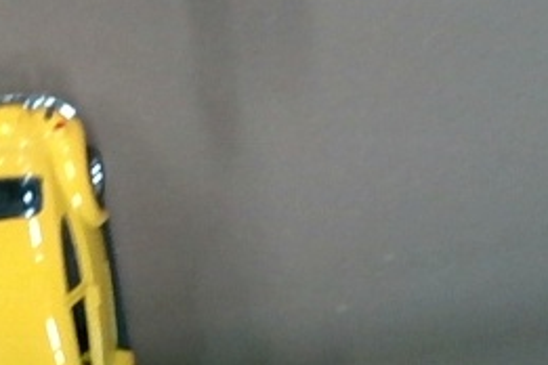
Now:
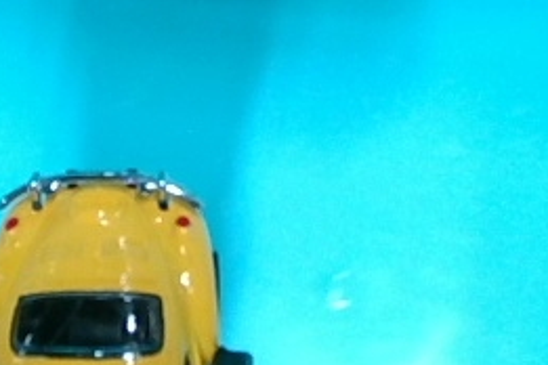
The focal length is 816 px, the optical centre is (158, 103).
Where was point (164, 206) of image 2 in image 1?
moved
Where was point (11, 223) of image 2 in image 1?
moved
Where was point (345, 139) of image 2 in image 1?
out of view
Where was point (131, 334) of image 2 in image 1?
moved
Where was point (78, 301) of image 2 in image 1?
moved
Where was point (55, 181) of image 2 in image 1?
moved
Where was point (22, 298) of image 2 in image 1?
moved
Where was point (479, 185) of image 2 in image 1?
out of view
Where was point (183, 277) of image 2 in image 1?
moved
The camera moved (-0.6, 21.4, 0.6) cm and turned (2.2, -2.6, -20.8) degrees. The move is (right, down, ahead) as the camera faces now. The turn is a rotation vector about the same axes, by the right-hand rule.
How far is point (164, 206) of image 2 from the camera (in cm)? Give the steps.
Match in image 1: it moved, so can't triangulate
Estimated depth ≈ 16.4 cm
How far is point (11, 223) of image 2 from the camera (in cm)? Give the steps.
Match in image 1: it moved, so can't triangulate
Estimated depth ≈ 16.4 cm
